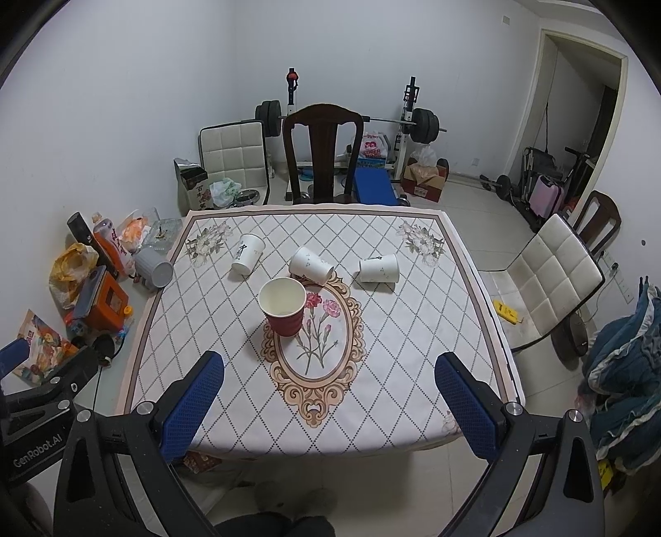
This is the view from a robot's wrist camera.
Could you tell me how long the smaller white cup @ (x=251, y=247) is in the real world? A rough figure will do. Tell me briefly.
I'd put the smaller white cup @ (x=251, y=247) at 10 cm.
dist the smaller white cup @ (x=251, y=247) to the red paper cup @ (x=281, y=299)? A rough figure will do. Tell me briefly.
Roughly 21 cm in a straight line.
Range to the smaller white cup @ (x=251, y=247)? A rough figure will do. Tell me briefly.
About 62 cm from the camera.
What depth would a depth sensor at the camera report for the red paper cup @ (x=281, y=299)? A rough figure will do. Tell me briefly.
It's roughly 48 cm from the lens.
